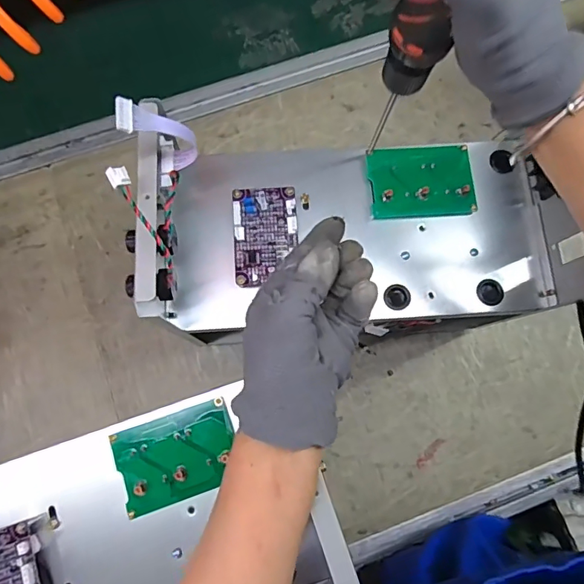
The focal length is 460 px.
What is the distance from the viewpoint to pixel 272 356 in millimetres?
278

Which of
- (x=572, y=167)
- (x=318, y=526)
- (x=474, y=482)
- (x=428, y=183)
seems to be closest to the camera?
(x=572, y=167)

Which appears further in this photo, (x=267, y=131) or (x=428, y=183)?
(x=267, y=131)

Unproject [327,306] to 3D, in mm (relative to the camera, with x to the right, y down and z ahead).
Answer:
(25, 10, 334)

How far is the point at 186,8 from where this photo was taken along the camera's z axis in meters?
0.688

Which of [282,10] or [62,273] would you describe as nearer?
[62,273]

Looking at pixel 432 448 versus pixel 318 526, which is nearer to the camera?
pixel 318 526

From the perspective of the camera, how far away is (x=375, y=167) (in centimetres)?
46.0

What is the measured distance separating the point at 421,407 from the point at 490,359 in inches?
4.38

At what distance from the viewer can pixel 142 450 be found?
0.399m

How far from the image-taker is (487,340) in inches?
24.31

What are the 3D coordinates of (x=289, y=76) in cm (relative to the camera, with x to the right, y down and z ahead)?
(-0.4, -31.9, 67.5)

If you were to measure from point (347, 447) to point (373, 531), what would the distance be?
10.2 cm

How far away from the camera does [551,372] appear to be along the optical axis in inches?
24.25

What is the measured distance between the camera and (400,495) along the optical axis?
1.899 ft

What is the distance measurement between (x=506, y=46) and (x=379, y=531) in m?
0.540

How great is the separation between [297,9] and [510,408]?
0.648m

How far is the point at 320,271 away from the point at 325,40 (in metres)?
0.534

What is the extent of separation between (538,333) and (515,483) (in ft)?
0.631

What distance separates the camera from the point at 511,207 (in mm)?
492

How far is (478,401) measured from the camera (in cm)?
60.1

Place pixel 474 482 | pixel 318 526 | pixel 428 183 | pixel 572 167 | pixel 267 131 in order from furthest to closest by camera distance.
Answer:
pixel 267 131, pixel 474 482, pixel 428 183, pixel 318 526, pixel 572 167

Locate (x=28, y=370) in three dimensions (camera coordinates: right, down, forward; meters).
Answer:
(-0.340, 0.101, 0.592)
